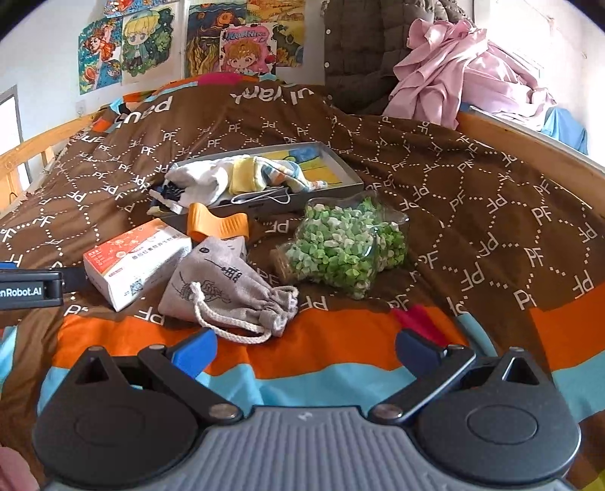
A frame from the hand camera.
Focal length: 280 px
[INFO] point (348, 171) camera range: 513 millimetres.
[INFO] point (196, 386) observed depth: 65 millimetres.
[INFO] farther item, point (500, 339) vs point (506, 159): Point (506, 159).
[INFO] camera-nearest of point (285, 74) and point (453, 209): Point (453, 209).
